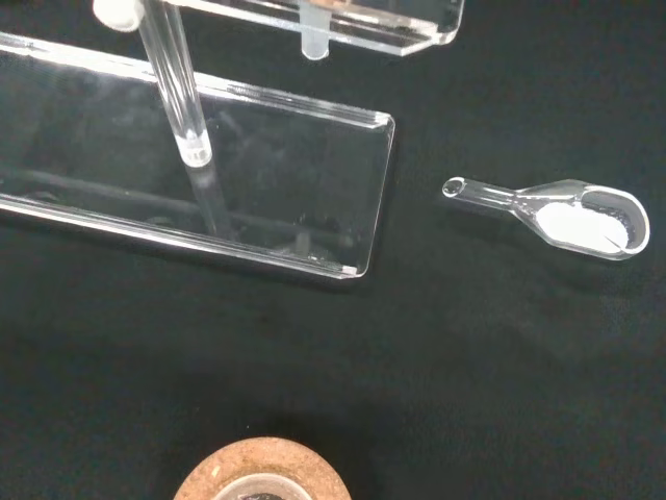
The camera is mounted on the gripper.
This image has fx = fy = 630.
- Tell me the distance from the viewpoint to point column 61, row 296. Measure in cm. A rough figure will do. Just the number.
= 31
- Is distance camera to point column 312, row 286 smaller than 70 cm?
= yep
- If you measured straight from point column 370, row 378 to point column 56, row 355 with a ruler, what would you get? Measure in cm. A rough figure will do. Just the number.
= 15
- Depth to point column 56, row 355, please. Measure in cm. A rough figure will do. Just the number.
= 30
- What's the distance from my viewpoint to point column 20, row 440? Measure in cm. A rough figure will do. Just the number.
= 29
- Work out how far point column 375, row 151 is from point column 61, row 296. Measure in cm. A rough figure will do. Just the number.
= 17
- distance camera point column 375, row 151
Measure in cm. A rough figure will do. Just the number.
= 34
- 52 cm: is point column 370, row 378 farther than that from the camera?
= nope
